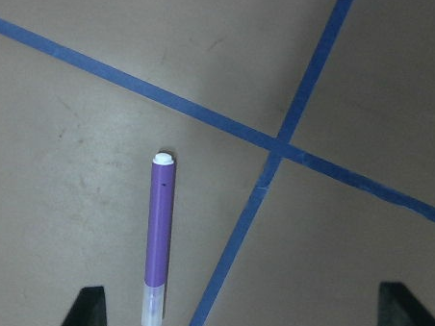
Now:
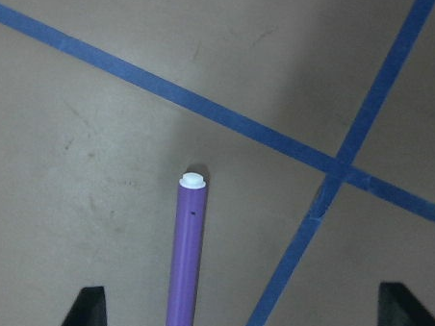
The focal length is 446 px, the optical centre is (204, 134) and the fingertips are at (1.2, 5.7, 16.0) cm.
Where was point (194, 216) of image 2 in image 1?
[165, 187]
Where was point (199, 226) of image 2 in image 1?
[170, 196]
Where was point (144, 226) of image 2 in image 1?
[125, 199]
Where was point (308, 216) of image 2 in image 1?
[257, 186]
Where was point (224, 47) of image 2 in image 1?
[185, 52]
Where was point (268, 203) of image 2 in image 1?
[225, 176]
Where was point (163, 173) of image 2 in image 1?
[139, 155]
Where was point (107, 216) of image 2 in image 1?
[94, 192]
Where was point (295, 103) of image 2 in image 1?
[243, 95]
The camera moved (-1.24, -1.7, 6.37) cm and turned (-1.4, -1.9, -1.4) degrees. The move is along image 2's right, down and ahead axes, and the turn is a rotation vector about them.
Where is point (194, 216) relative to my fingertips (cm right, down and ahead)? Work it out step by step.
Same point in image 1: (165, 187)
Lens distortion: small
Without the rotation = (165, 187) rotated by (1.4, 1.9, 1.4) degrees = (179, 175)
Disparity in y = 175 - 216 = -41 px
Pixels from centre = 175 - 134 = 41 px
Depth = (focal length · move down - pixels from centre · move ahead) / disparity = (446 · (-1.7) - 41 · 6.37) / (-41) = (-758.2 - 261.17) / (-41) = -1019.37 / (-41) = 24.9 cm
Right of the camera = (x - centre x) · depth / focal length = (194 - 204) · 24.9 / 446 = -0.6 cm
Down from the camera = (y - centre y) · depth / focal length = (216 - 134) · 24.9 / 446 = 4.6 cm
Offset = (right, down, depth) - fingertips = (-0.6, 4.6, 24.9) - (1.2, 5.7, 16.0) = (-1.8, -1.1, 8.9) cm
Between the fingers? no
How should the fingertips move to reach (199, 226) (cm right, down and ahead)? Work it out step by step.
Same point in image 1: (170, 196)
Lens distortion: small
Without the rotation = (170, 196) rotated by (1.4, 1.9, 1.4) degrees = (184, 184)
Disparity in y = 184 - 226 = -42 px
Pixels from centre = 184 - 134 = 50 px
Depth = (focal length · move down - pixels from centre · move ahead) / disparity = (446 · (-1.7) - 50 · 6.37) / (-42) = (-758.2 - 318.5) / (-42) = -1076.7 / (-42) = 25.6 cm
Right of the camera = (x - centre x) · depth / focal length = (199 - 204) · 25.6 / 446 = -0.3 cm
Down from the camera = (y - centre y) · depth / focal length = (226 - 134) · 25.6 / 446 = 5.3 cm
Offset = (right, down, depth) - fingertips = (-0.3, 5.3, 25.6) - (1.2, 5.7, 16.0) = (-1.5, -0.4, 9.6) cm
Between the fingers? no
